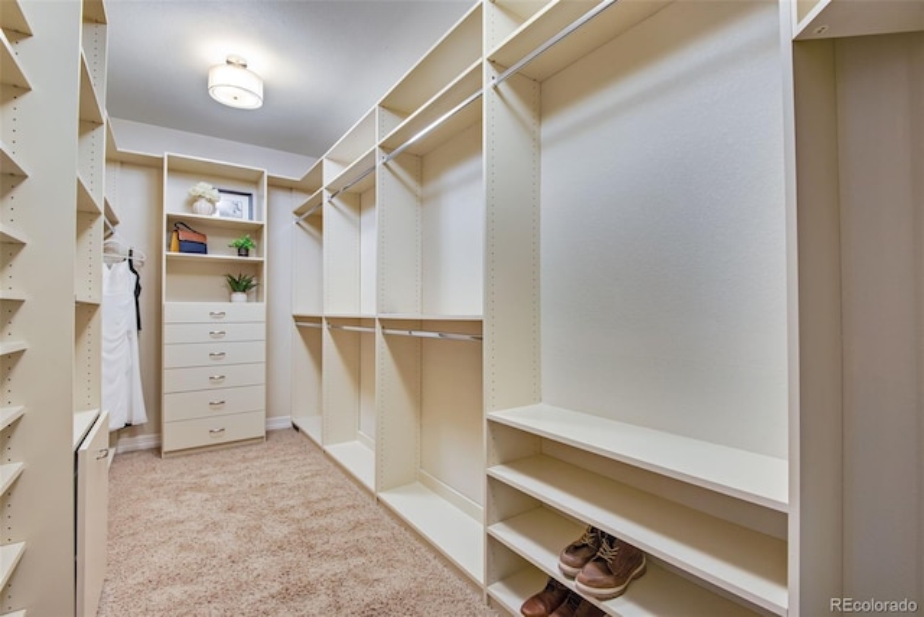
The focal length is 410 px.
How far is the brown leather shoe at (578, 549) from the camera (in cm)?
121.8
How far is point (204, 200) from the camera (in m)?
3.189
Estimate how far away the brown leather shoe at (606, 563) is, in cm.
113.7
